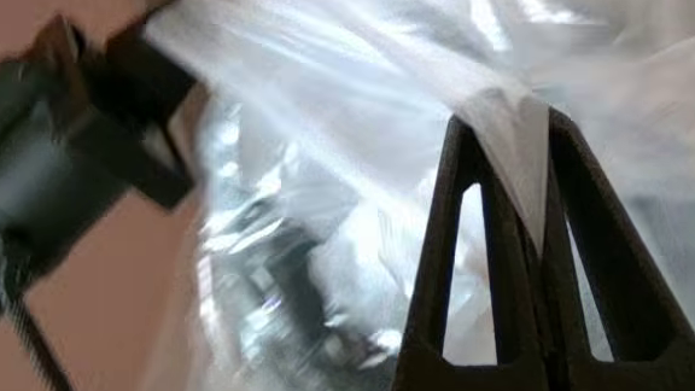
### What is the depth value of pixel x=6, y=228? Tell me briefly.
The distance between the lens and pixel x=6, y=228 is 33.1 cm.

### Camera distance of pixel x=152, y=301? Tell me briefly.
From the viewpoint of this photo, pixel x=152, y=301 is 86.6 cm away.

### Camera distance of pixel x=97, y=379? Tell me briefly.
The z-distance from the camera to pixel x=97, y=379 is 84.4 cm.

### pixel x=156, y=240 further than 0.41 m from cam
Yes.

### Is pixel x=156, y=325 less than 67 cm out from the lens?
No.

